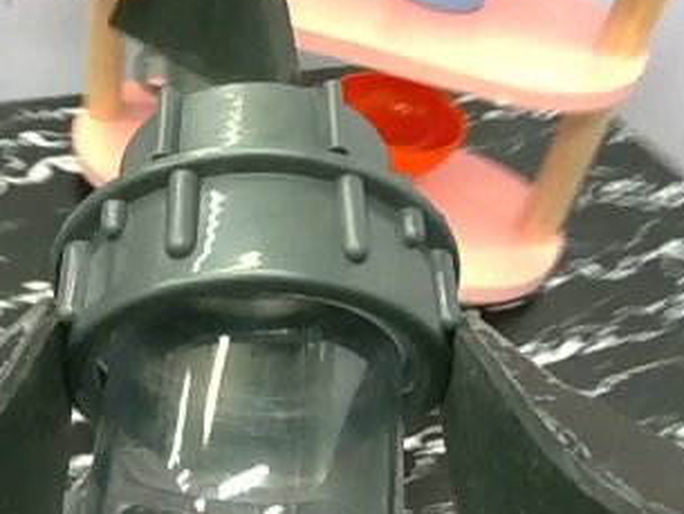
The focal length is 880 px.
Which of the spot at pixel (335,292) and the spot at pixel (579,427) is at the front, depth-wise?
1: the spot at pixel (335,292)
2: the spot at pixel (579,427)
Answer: 2: the spot at pixel (579,427)
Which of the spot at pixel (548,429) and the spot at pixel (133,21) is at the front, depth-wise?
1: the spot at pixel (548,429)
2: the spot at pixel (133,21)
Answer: 1: the spot at pixel (548,429)
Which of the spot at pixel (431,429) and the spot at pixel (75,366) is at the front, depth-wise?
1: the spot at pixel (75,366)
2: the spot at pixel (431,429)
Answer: 1: the spot at pixel (75,366)
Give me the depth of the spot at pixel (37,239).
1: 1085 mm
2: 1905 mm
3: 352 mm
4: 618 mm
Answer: 4: 618 mm
